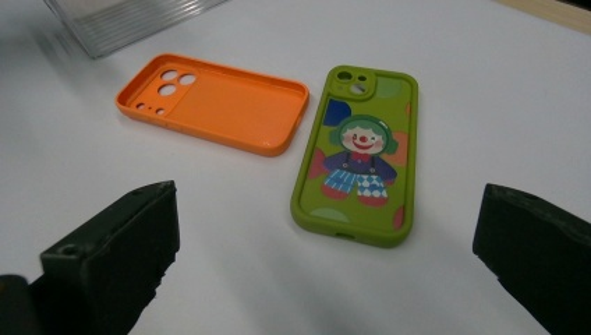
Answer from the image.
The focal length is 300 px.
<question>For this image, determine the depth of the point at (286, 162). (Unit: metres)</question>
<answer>Around 0.223 m.</answer>
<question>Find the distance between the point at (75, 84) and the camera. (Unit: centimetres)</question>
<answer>Around 28.7 cm.</answer>
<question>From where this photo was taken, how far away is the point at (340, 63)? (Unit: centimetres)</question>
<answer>Around 28.4 cm.</answer>
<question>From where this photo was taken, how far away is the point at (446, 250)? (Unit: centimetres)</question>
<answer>Around 18.0 cm.</answer>
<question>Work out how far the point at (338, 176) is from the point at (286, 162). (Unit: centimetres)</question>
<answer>Around 4.2 cm.</answer>
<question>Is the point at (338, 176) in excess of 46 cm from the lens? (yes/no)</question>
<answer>No.</answer>
